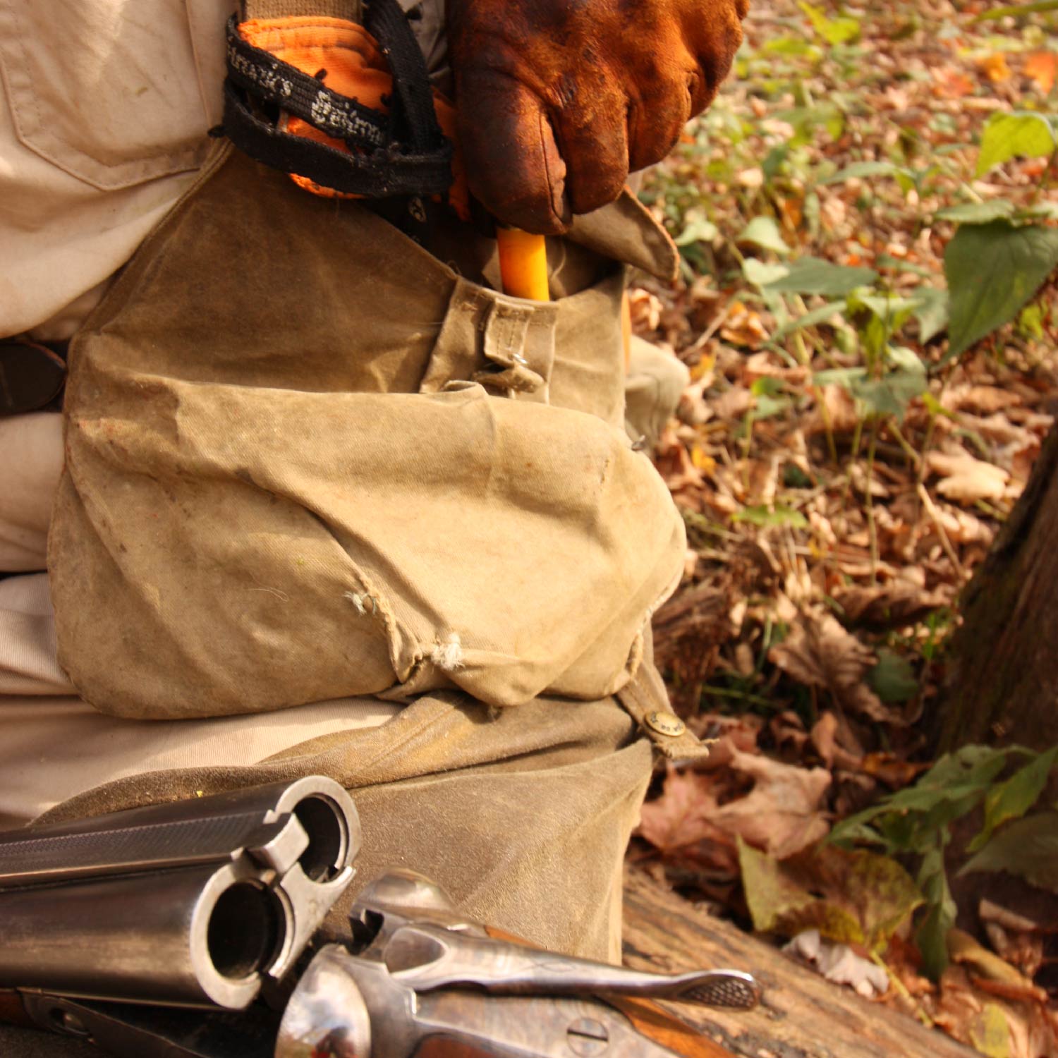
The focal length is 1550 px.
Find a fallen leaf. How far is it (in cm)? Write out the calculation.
Position in the image: (829, 893)
Edge pixels: (743, 882), (920, 903)
Apparent size = √((920 - 743)² + (903 - 882)²) = 178 px
Real size ≈ 9.4 cm
Depth = focal length × real size / apparent size = 1550 × 9.4 / 178 = 81.9 cm
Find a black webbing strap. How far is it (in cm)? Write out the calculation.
Position in the image: (332, 161)
Edge pixels: (224, 127), (446, 188)
Apparent size = √((446 - 224)² + (188 - 127)²) = 230 px
Real size ≈ 8.8 cm
Depth = focal length × real size / apparent size = 1550 × 8.8 / 230 = 59.3 cm
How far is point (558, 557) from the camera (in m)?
0.639
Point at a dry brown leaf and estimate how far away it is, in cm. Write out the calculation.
Position in the image: (831, 664)
Edge pixels: (791, 630), (901, 723)
Apparent size = √((901 - 791)² + (723 - 630)²) = 144 px
Real size ≈ 9.0 cm
Depth = focal length × real size / apparent size = 1550 × 9.0 / 144 = 96.9 cm
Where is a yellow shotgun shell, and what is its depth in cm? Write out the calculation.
Position in the image: (523, 264)
Edge pixels: (511, 228), (535, 300)
Apparent size = √((535 - 511)² + (300 - 228)²) = 76 px
Real size ≈ 3.3 cm
Depth = focal length × real size / apparent size = 1550 × 3.3 / 76 = 67.3 cm
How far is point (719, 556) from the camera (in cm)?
105.6
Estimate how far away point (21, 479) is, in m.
0.636
